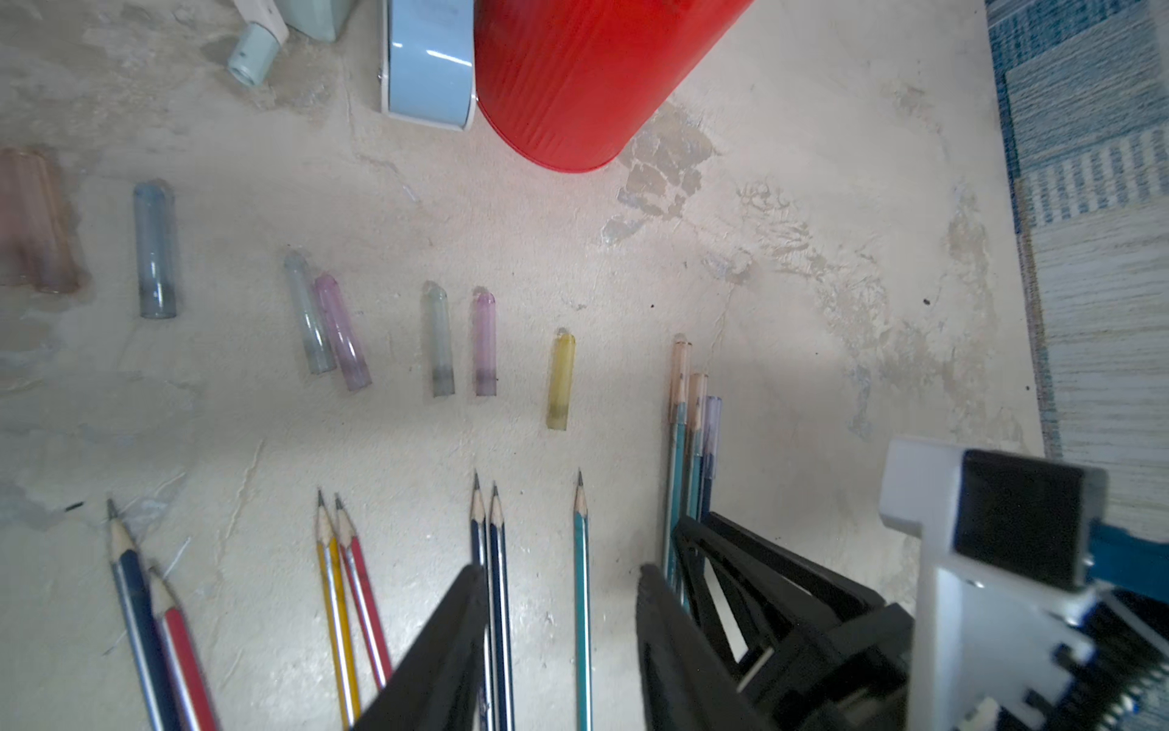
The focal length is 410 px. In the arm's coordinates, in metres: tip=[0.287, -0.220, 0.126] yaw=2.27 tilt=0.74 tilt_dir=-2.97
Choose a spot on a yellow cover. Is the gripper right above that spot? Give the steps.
Yellow cover: at (561, 380)
Where the gripper would land: (468, 502)
Gap right in the picture ≈ 0.046 m
Gap up in the picture ≈ 0.057 m
Picture right, in the arm's axes = (cos(yaw), sin(yaw)) = (cos(2.27), sin(2.27)) = (-0.644, 0.765)
Picture up, in the arm's axes = (-sin(yaw), cos(yaw)) = (-0.765, -0.644)
Move = gap right · picture right + gap up · picture up = 0.046 · (-0.644, 0.765) + 0.057 · (-0.765, -0.644) = (-0.073, -0.002) m
Goal = tip + move = (0.287, -0.220) + (-0.073, -0.002) = (0.214, -0.222) m
Length of the move = √((-0.073)² + (-0.002)²) = 0.073 m
Lined up (within 0.02 m)? 0.073 ≥ 0.02, so no
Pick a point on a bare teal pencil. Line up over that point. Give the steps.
Bare teal pencil: at (581, 569)
Where the gripper would land: (468, 502)
Gap right in the picture ≈ 0.058 m
Gap up in the picture ≈ -0.036 m
Picture right, in the arm's axes = (cos(yaw), sin(yaw)) = (cos(2.27), sin(2.27)) = (-0.644, 0.765)
Picture up, in the arm's axes = (-sin(yaw), cos(yaw)) = (-0.765, -0.644)
Move = gap right · picture right + gap up · picture up = 0.058 · (-0.644, 0.765) + (-0.036) · (-0.765, -0.644) = (-0.010, 0.068) m
Goal = tip + move = (0.287, -0.220) + (-0.010, 0.068) = (0.277, -0.152) m
Length of the move = √((-0.010)² + 0.068²) = 0.069 m
Already lined up (within 0.02 m)? 0.069 ≥ 0.02, so no
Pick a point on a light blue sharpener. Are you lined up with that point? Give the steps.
Light blue sharpener: at (430, 63)
Where the gripper would land: (468, 502)
Gap right in the picture ≈ -0.030 m
Gap up in the picture ≈ 0.171 m
Picture right, in the arm's axes = (cos(yaw), sin(yaw)) = (cos(2.27), sin(2.27)) = (-0.644, 0.765)
Picture up, in the arm's axes = (-sin(yaw), cos(yaw)) = (-0.765, -0.644)
Move = gap right · picture right + gap up · picture up = -0.030 · (-0.644, 0.765) + 0.171 · (-0.765, -0.644) = (-0.111, -0.133) m
Goal = tip + move = (0.287, -0.220) + (-0.111, -0.133) = (0.176, -0.353) m
Length of the move = √((-0.111)² + (-0.133)²) = 0.173 m
Lined up (within 0.02 m)? 0.173 ≥ 0.02, so no
